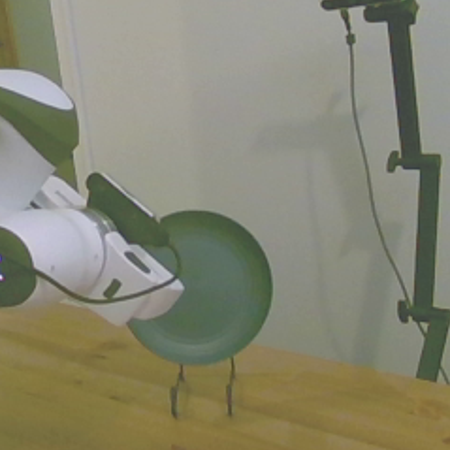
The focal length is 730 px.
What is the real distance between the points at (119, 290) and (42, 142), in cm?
17.5
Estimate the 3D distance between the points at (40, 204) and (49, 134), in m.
0.162
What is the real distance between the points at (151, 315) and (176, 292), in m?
0.035
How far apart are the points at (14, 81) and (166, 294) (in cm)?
26.8
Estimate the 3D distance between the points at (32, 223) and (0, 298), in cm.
6.7
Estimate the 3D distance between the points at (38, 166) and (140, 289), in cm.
16.2
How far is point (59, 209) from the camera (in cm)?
70.2
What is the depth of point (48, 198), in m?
0.772
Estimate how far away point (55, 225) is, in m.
0.634
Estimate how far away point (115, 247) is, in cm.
70.9
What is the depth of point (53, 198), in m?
0.773
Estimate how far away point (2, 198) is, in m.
0.646
